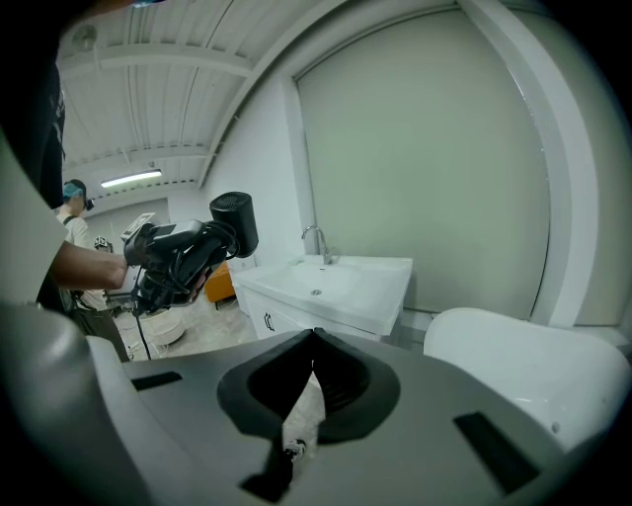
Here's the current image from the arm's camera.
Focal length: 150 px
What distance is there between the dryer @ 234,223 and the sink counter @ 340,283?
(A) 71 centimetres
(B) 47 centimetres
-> A
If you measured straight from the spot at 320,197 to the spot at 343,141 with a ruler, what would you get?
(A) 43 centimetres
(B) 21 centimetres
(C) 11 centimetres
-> A
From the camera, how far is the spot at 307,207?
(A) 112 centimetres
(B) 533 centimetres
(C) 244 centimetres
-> A
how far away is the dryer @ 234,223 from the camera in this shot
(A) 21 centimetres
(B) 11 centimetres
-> A
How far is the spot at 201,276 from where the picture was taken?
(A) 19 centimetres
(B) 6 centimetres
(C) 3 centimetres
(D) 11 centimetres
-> A
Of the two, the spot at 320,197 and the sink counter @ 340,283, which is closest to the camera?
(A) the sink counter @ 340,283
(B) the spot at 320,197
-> A
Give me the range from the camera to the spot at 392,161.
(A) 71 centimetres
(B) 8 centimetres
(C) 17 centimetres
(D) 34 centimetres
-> A
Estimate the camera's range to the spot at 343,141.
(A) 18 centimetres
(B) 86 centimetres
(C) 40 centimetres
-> B
